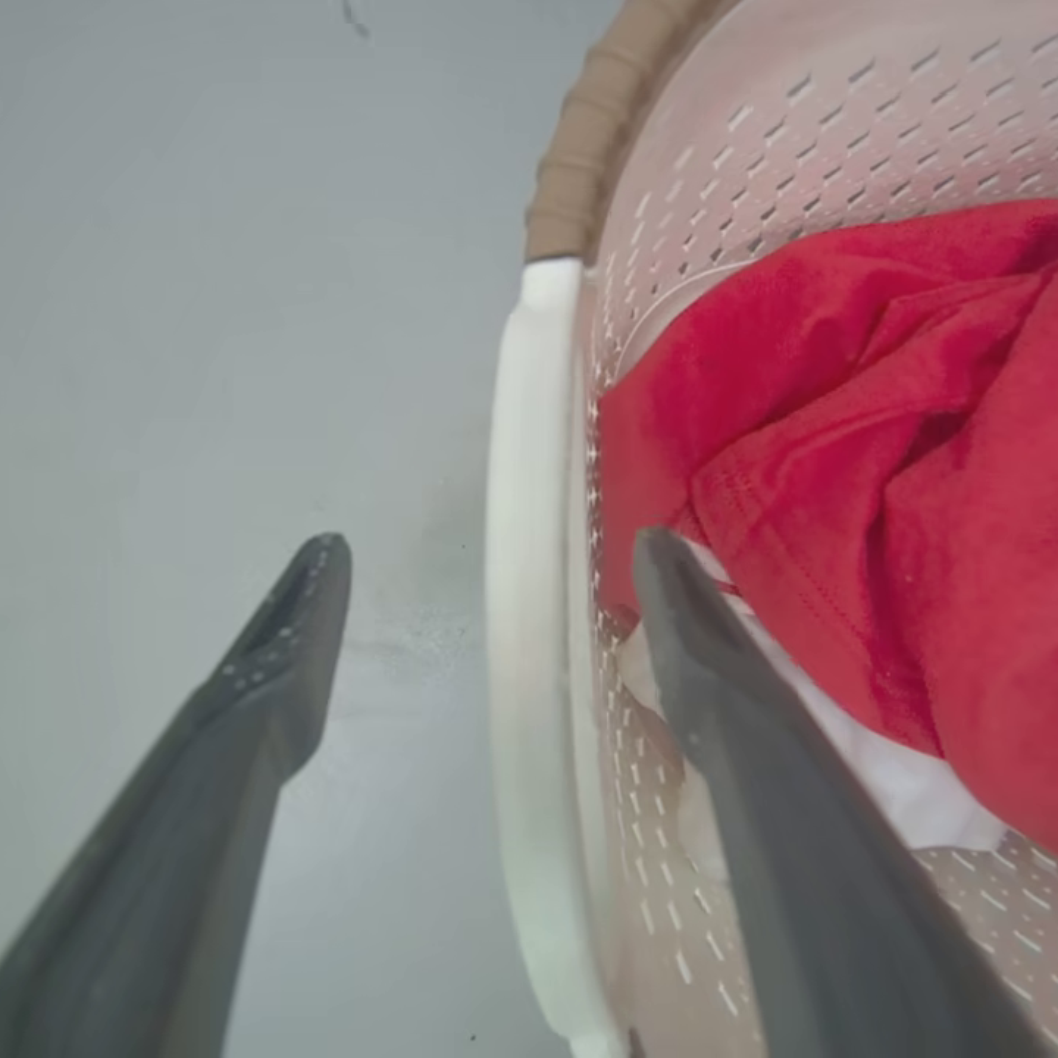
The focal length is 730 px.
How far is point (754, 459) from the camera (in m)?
0.204
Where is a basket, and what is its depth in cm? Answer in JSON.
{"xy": [773, 119], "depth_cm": 15.8}
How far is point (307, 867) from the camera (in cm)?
26.1
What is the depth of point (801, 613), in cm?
19.6
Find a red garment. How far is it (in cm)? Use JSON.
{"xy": [1002, 423], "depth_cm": 16.8}
